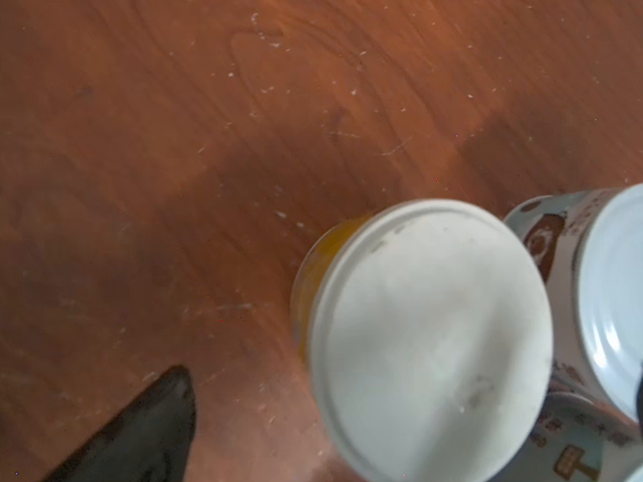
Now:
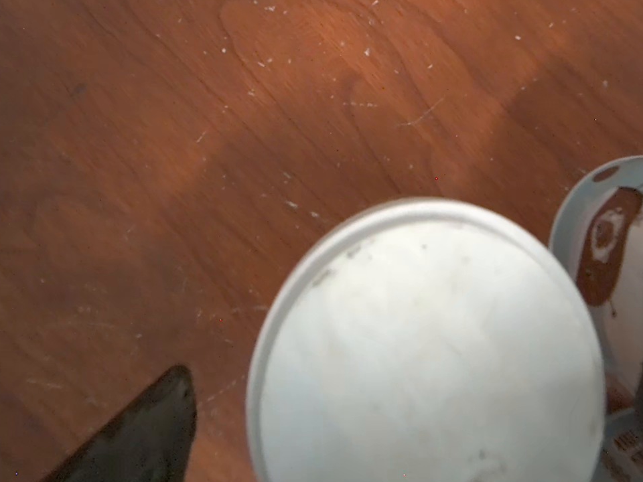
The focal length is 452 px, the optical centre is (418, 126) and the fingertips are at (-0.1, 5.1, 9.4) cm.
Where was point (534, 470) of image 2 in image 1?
[512, 389]
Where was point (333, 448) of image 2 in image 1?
[378, 371]
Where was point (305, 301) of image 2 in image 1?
[365, 263]
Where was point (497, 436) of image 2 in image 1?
[489, 365]
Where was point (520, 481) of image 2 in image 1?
[502, 397]
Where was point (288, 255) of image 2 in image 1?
[275, 258]
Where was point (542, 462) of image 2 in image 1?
[516, 384]
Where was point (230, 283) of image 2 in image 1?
[218, 282]
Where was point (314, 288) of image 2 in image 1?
[371, 254]
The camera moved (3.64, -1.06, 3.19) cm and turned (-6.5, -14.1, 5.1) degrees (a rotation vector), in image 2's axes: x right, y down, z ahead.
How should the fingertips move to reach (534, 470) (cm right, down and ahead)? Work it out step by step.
In image 1: (512, 389)
Lens distortion: small
Corrected for the turn = (512, 389) rotated by (6.5, 14.1, -5.1) degrees = (650, 330)
Disparity in y = 330 - 470 = -140 px
Pixels from centre = 330 - 126 = 204 px
Depth = (focal length * move down - pixels from centre * move ahead) / disparity = (452 * (-1.06) - 204 * 3.19) / (-140) = (-479.12 - 650.76) / (-140) = -1129.88 / (-140) = 8.1 cm
Right of the camera: about 2.1 cm
Down from the camera: about 5.7 cm
From the fingertips = (right, down, depth) - fingertips = (2.1, 5.7, 8.1) - (-0.1, 5.1, 9.4) = (2.2, 0.6, -1.3) cm
Would closing now pinch that exact spot? maybe
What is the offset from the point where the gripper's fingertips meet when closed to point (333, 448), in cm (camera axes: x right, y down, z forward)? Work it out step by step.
In image 1: (378, 371)
Lens distortion: small
Corrected for the turn = (378, 371) rotated by (6.5, 14.1, -5.1) degrees = (508, 309)
Disparity in x = 508 - 333 = 175 px
Pixels from centre = 508 - 418 = 90 px
Depth = (focal length * move right - pixels from centre * move ahead) / disparity = (452 * 3.64 - 90 * 3.19) / 175 = (1645.28 - 287.1) / 175 = 1358.18 / 175 = 7.8 cm
Right of the camera: about -1.5 cm
Down from the camera: about 5.2 cm
From the fingertips = (right, down, depth) - fingertips = (-1.5, 5.2, 7.8) - (-0.1, 5.1, 9.4) = (-1.4, 0.1, -1.6) cm
Would closing now pinch that exact spot? yes
